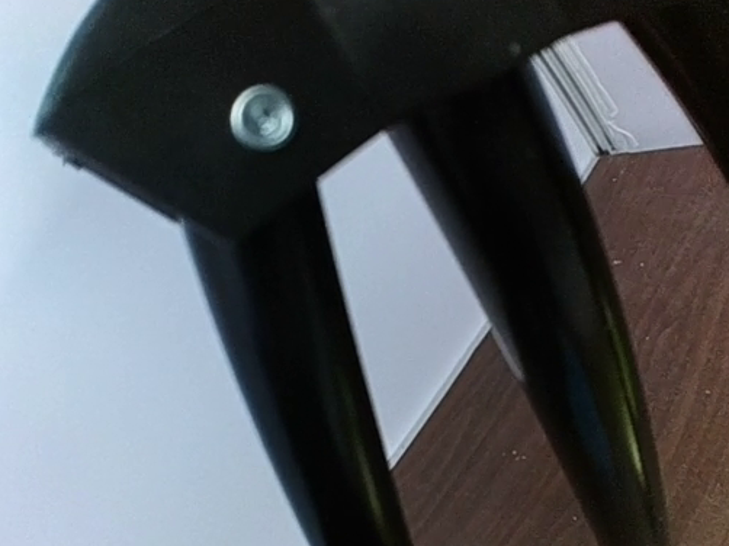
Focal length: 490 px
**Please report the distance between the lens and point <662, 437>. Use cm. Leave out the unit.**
32.0

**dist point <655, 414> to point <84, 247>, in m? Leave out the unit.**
0.536

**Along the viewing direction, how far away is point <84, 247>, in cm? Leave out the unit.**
42.5

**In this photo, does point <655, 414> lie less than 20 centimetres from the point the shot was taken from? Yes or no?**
no

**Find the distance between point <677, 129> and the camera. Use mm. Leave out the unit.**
577

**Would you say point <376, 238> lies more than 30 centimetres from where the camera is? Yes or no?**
yes

